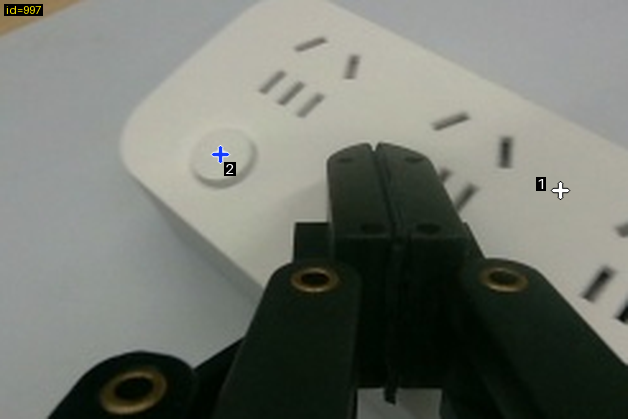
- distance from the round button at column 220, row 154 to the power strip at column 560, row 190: 75 mm
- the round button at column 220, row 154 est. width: 15 mm
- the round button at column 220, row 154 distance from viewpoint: 130 mm
